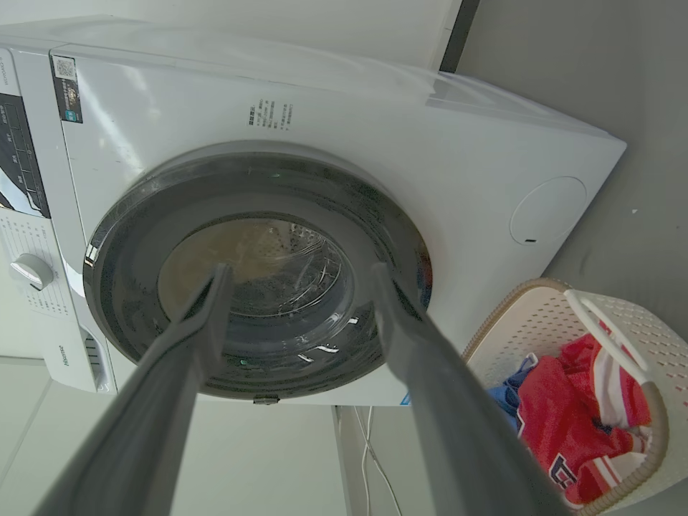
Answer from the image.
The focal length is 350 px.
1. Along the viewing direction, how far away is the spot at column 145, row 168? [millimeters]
Around 389 millimeters
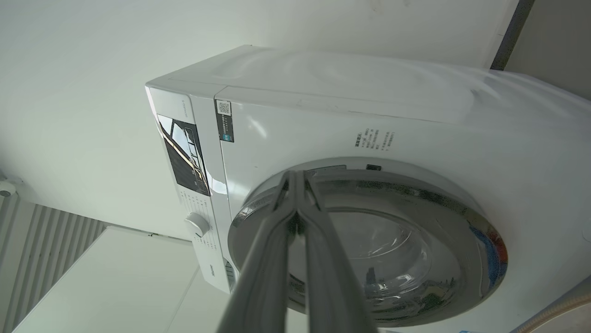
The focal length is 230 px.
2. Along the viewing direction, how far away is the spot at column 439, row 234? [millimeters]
Around 336 millimeters
